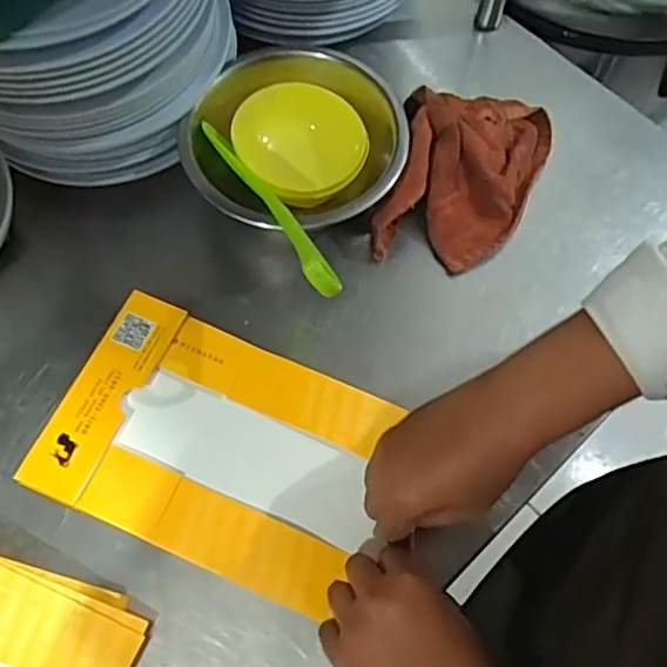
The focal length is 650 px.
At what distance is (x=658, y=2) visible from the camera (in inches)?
24.30

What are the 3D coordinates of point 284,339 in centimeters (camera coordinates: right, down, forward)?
(-3.7, 0.5, 49.5)

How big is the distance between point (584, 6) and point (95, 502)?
0.62 meters

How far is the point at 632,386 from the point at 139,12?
0.37 m

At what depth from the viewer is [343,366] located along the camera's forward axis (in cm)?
48.8

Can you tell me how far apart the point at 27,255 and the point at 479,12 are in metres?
0.48

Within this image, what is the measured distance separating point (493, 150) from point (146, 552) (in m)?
0.40

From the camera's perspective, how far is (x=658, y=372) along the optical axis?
0.35m

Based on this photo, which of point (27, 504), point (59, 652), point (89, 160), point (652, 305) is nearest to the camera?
point (652, 305)

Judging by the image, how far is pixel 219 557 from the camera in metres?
0.43

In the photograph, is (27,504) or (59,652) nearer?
(59,652)

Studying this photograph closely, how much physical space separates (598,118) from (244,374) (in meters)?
0.40

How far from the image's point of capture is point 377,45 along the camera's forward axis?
2.069ft

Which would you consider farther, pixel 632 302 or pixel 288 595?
pixel 288 595

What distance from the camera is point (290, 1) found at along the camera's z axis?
0.55 meters

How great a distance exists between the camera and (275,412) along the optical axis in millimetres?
464

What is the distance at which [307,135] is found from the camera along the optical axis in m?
0.55

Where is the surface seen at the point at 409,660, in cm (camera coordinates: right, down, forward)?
(3.8, 16.2, 32.4)

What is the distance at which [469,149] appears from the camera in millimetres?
525

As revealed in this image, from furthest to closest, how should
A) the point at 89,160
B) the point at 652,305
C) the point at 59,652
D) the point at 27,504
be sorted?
the point at 89,160, the point at 27,504, the point at 59,652, the point at 652,305

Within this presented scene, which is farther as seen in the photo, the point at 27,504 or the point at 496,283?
the point at 496,283

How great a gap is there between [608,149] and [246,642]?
1.630ft

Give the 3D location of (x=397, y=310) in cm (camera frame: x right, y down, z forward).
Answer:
(5.1, -1.8, 51.8)
